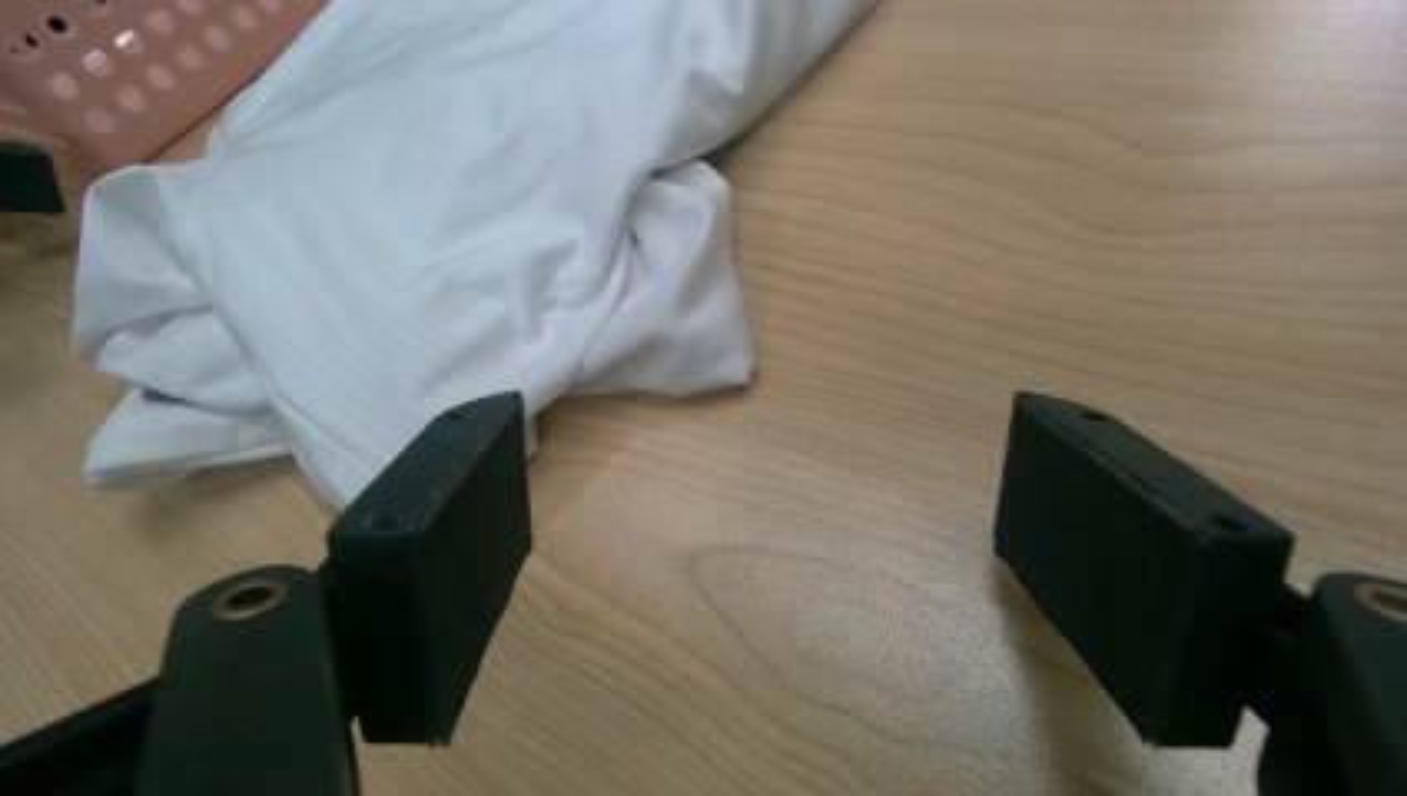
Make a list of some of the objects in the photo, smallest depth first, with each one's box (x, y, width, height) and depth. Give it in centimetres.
- white cloth: [73, 0, 800, 507]; 16.0 cm
- pink plastic basket: [0, 0, 325, 186]; 28.6 cm

